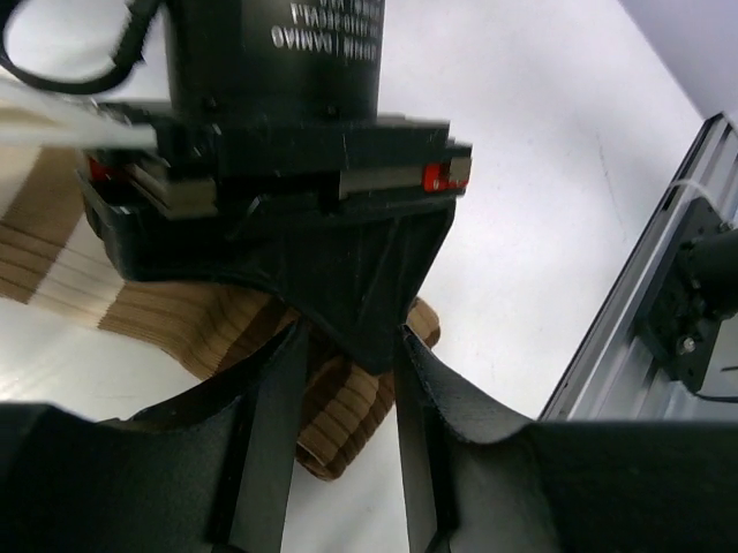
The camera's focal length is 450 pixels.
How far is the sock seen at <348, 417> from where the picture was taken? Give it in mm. Roughly 177 millimetres.
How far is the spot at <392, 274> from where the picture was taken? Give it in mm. Roughly 156 millimetres.
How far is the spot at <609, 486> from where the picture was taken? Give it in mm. Roughly 30 millimetres.
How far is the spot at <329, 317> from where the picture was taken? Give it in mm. Roughly 147 millimetres.
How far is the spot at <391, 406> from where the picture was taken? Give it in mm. Roughly 196 millimetres.
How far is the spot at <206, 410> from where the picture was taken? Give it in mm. Roughly 76 millimetres.
